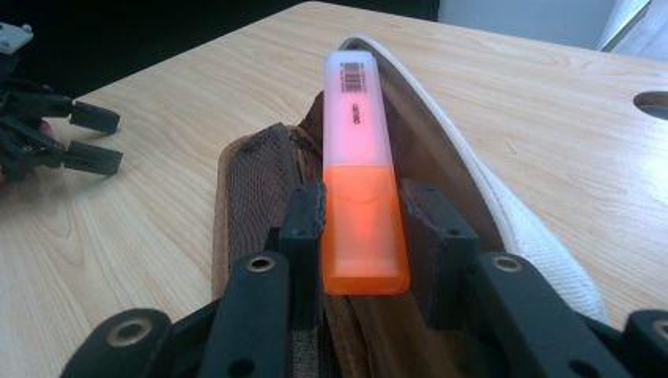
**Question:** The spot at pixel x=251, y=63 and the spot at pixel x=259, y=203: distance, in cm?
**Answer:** Around 32.1 cm, point to point.

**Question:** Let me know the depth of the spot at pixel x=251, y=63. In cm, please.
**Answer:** 45.6 cm from the camera.

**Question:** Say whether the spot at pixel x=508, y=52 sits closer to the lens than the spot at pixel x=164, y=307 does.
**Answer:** no

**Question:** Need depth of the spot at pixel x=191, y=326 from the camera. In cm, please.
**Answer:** That's 6.3 cm.

